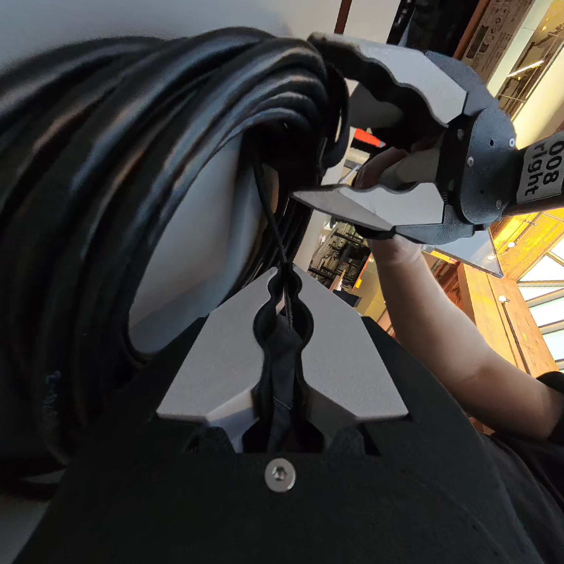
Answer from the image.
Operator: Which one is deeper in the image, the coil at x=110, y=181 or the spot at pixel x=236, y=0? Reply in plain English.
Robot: The spot at pixel x=236, y=0 is further away.
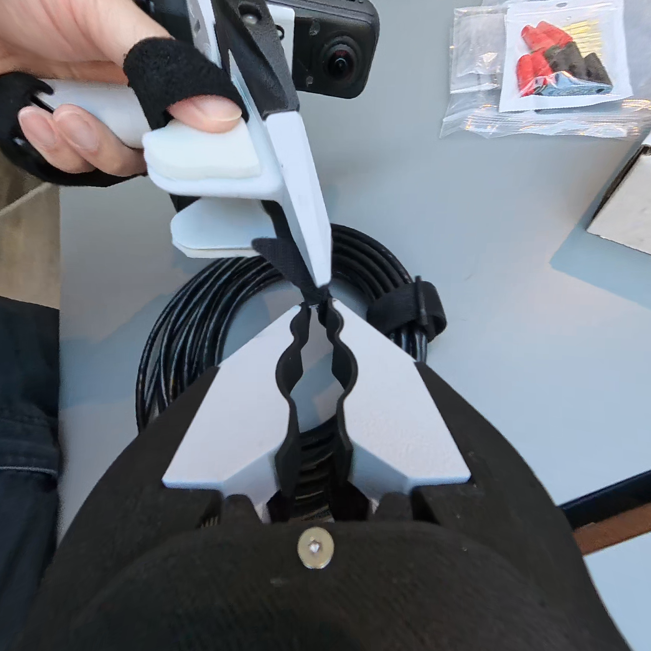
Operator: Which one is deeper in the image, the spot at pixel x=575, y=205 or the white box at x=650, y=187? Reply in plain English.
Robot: The spot at pixel x=575, y=205 is further away.
